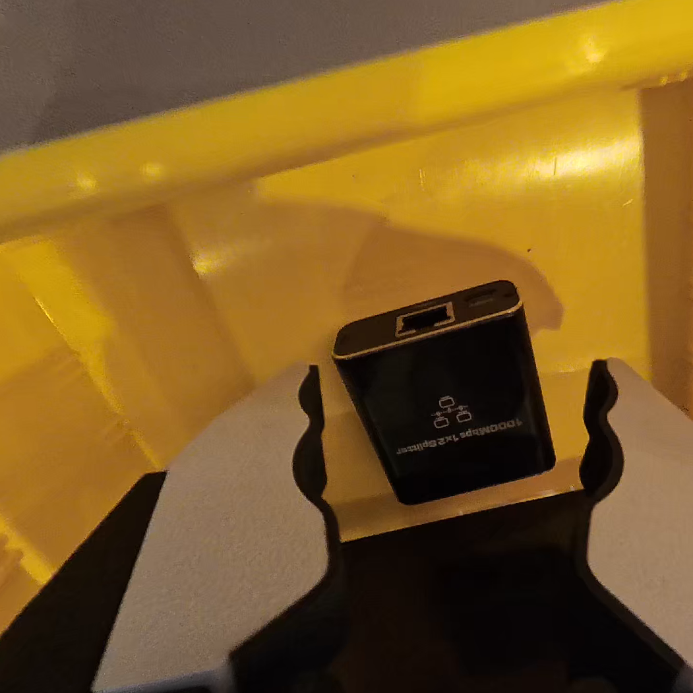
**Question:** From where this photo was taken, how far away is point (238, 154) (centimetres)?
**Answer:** 5.3 centimetres

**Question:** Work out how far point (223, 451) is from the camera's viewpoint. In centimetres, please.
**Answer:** 9.9 centimetres

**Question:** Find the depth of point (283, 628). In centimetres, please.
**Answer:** 6.5 centimetres

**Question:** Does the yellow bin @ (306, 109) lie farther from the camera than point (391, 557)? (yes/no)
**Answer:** no

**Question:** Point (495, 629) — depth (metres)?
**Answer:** 0.160 metres

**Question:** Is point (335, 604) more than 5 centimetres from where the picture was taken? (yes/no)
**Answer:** yes

